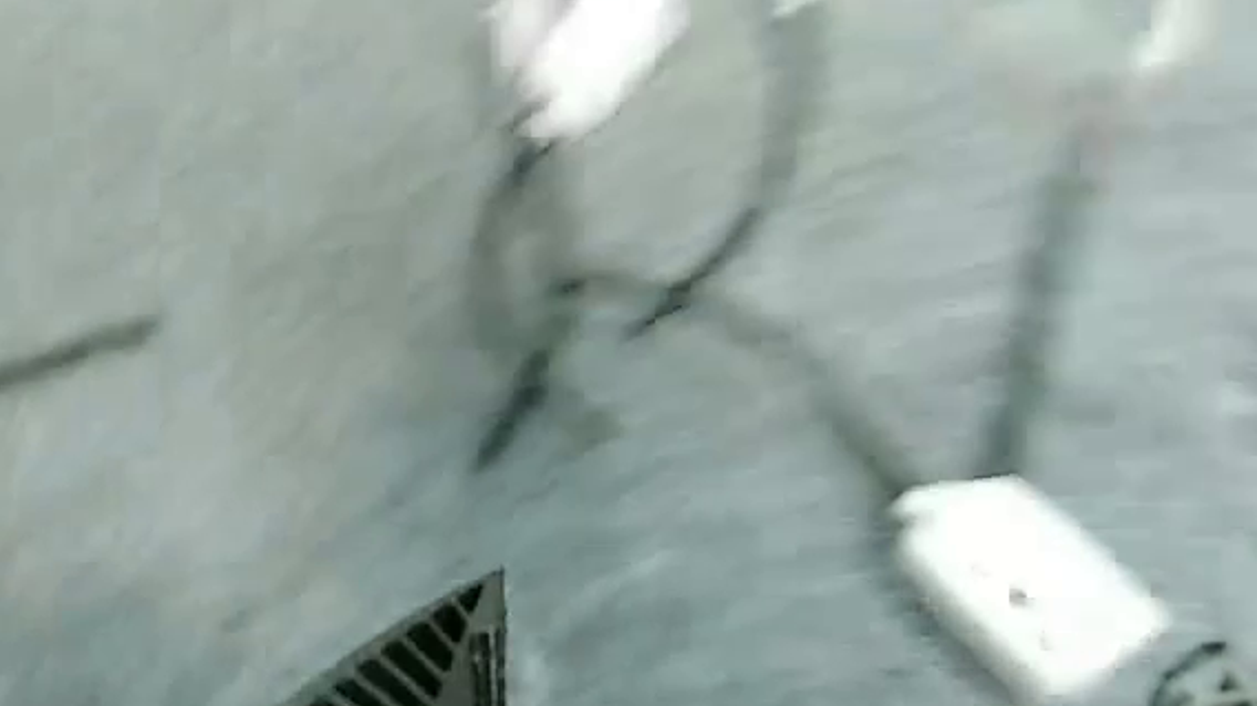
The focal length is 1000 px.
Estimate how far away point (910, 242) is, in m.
0.285
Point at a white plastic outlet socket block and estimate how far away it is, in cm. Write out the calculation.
Pixel: (999, 561)
Edge pixels: (959, 635), (1072, 523)
Span in pixels = sqrt((1072 - 959)^2 + (635 - 523)^2) = 159 px
Actual span: about 4.0 cm
Distance = focal length * actual span / span in pixels = 1000 * 4.0 / 159 = 25.2 cm
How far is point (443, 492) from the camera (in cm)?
28.3
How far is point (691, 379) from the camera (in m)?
0.282
